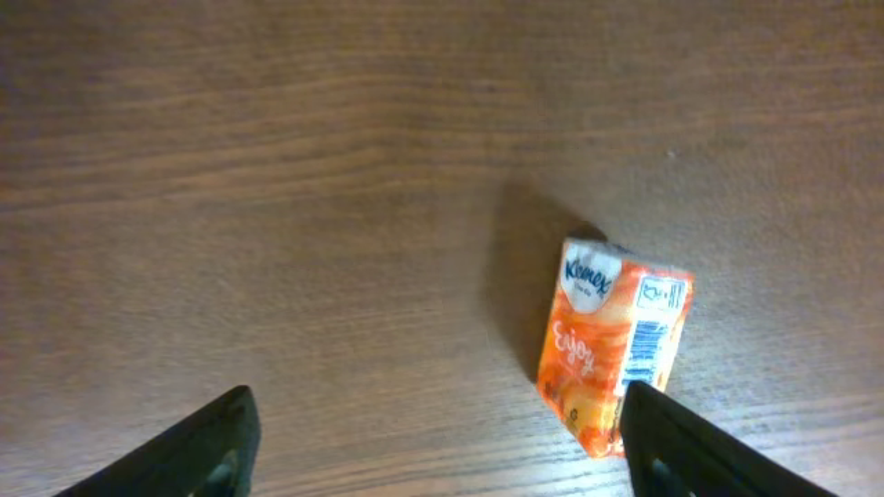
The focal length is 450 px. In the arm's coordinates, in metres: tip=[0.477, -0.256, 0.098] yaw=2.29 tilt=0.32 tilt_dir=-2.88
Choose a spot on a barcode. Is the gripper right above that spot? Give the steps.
Barcode: at (642, 356)
Going straight down, the gripper lands at: (406, 287)
Gap right in the image ≈ 0.081 m
Gap up in the image ≈ -0.014 m
Image right, in the arm's axes = (cos(yaw), sin(yaw)) = (cos(2.29), sin(2.29)) = (-0.659, 0.752)
Image up, in the arm's axes = (-sin(yaw), cos(yaw)) = (-0.752, -0.659)
Move = gap right * image right + gap up * image up = 0.081 * (-0.659, 0.752) + (-0.014) * (-0.752, -0.659) = (-0.043, 0.070) m
Target = tip + move = (0.477, -0.256) + (-0.043, 0.070) = (0.434, -0.186) m
Distance to move = sqrt((-0.043)^2 + 0.070^2) = 0.082 m
Lined up (within 0.02 m)? 0.082 >= 0.02, so no
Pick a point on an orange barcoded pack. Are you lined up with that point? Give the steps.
Orange barcoded pack: at (622, 304)
Going straight down, the gripper lands at: (406, 287)
Gap right in the image ≈ 0.072 m
Gap up in the image ≈ 0.005 m (measured parallel to the ground, though from here the point appears below the landing spot)
Image right, in the arm's axes = (cos(yaw), sin(yaw)) = (cos(2.29), sin(2.29)) = (-0.659, 0.752)
Image up, in the arm's axes = (-sin(yaw), cos(yaw)) = (-0.752, -0.659)
Move = gap right * image right + gap up * image up = 0.072 * (-0.659, 0.752) + 0.005 * (-0.752, -0.659) = (-0.051, 0.051) m
Target = tip + move = (0.477, -0.256) + (-0.051, 0.051) = (0.426, -0.205) m
Distance to move = sqrt((-0.051)^2 + 0.051^2) = 0.072 m
Lined up (within 0.02 m)? 0.072 >= 0.02, so no
